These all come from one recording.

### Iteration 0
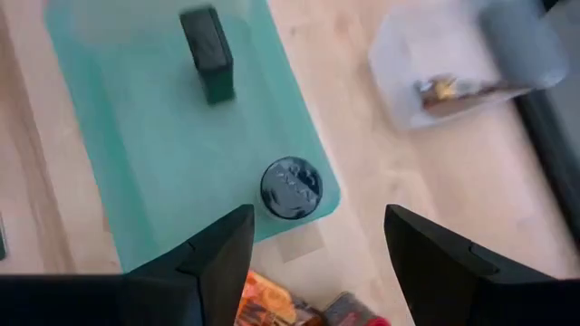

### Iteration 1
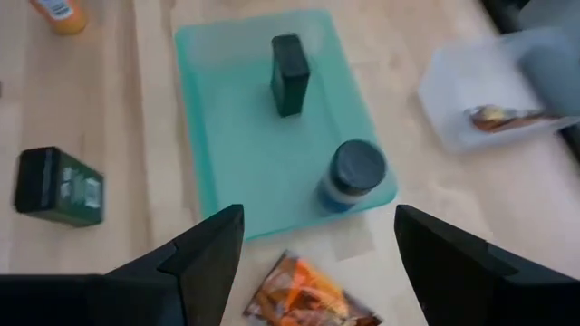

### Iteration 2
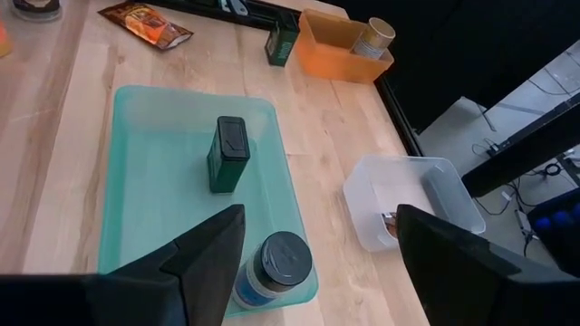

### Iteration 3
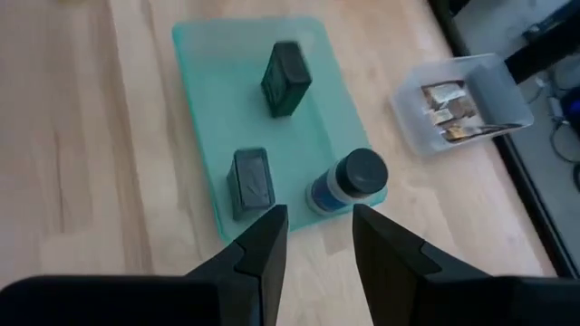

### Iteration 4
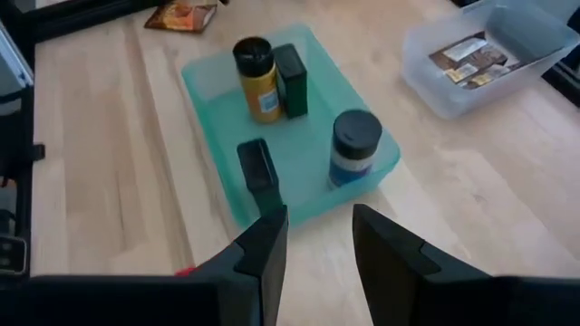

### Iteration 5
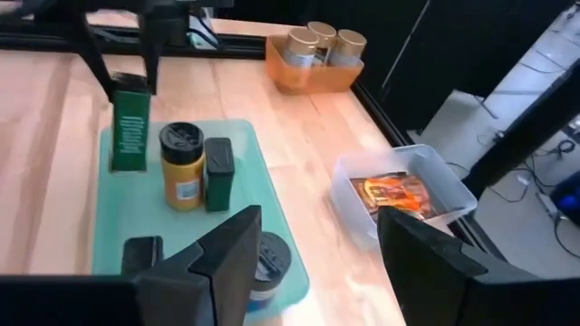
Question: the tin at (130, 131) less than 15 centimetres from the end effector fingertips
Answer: no

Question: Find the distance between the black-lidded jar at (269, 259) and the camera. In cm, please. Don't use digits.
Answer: twenty-four centimetres

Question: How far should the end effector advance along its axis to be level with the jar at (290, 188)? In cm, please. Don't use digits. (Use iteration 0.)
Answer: nine centimetres

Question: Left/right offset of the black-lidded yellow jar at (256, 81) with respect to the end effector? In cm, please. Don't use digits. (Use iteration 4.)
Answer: five centimetres to the left

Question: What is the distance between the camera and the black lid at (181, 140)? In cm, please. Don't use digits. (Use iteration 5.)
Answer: thirty centimetres

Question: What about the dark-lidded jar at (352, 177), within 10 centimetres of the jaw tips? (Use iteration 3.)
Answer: no

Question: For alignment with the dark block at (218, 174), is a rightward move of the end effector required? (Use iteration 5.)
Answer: no

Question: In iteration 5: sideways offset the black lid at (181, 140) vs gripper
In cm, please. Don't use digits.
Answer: twelve centimetres to the left

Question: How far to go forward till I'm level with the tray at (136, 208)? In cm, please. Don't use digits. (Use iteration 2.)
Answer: nineteen centimetres

